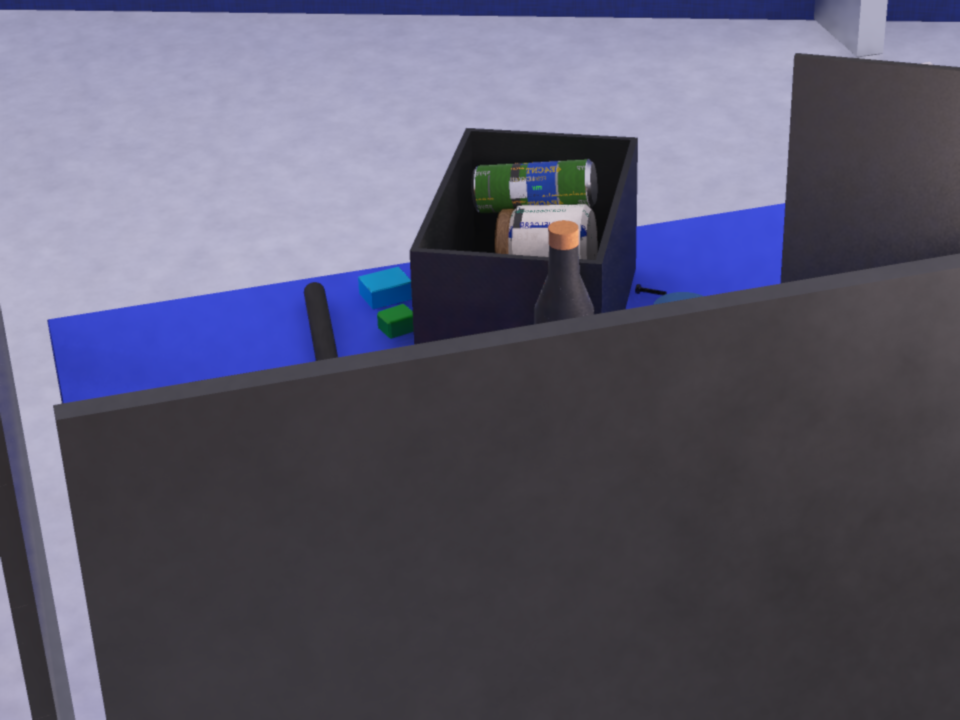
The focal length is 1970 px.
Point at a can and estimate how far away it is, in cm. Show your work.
Pixel: (534, 185)
Edge pixels: (472, 189), (596, 183)
Apparent span = √((596 − 472)² + (189 − 183)²) = 124 px
Physical span ≈ 13.8 cm
Depth = focal length × physical span / apparent span = 1970 × 13.8 / 124 = 219.2 cm
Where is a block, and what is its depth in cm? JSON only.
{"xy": [385, 288], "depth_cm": 225.9}
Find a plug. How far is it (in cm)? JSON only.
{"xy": [395, 321], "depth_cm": 220.0}
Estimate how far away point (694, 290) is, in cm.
228.4
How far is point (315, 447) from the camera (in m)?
1.422
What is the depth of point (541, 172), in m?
2.172
